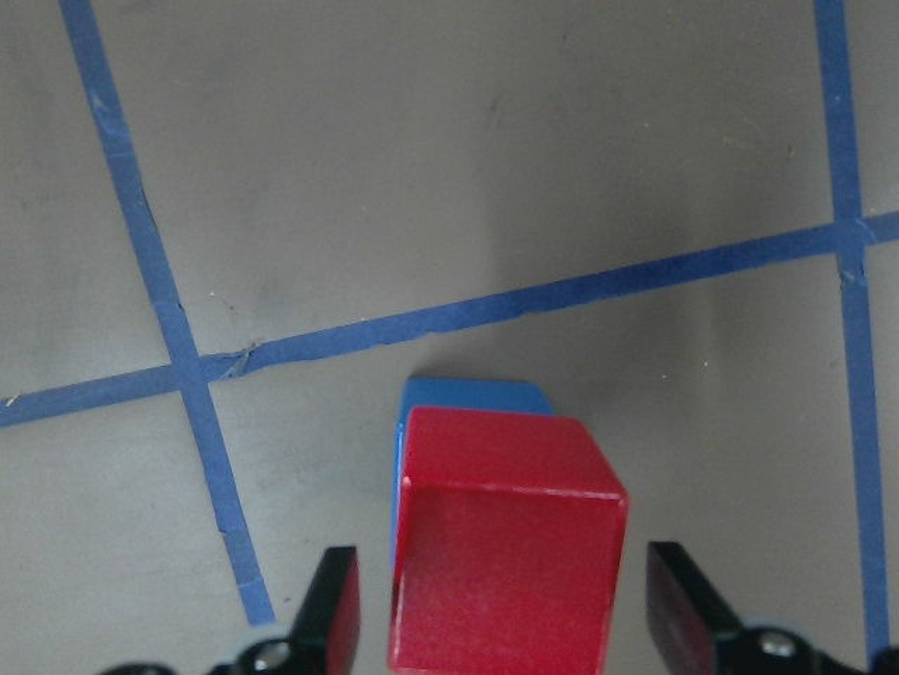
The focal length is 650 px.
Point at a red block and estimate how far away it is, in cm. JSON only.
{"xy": [510, 533], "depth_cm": 14.1}
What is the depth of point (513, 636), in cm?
14.7
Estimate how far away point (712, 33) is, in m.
0.211
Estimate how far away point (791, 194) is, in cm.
22.2
